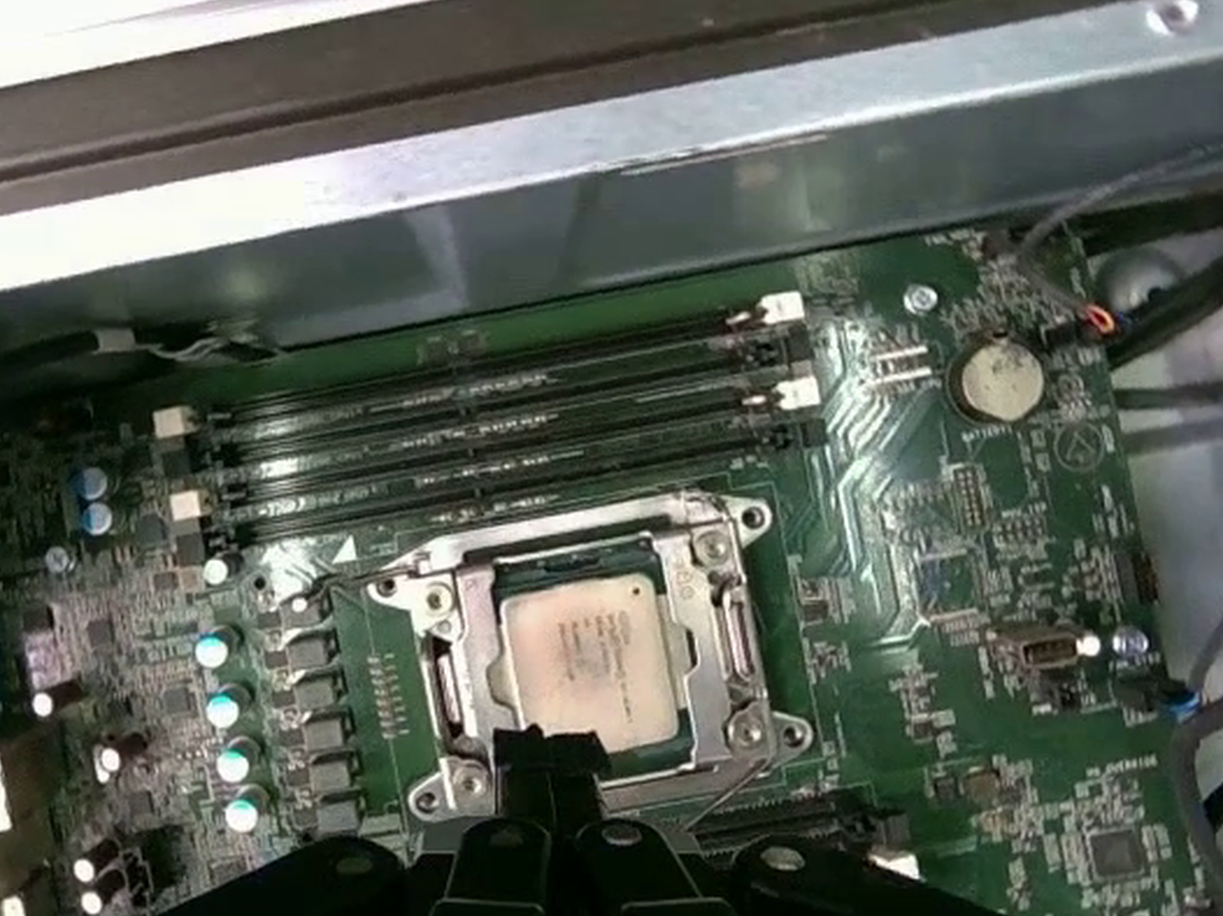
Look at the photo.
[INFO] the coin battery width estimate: 0.023 m
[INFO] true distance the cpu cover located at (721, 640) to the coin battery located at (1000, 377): 0.094 m
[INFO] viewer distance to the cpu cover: 0.225 m
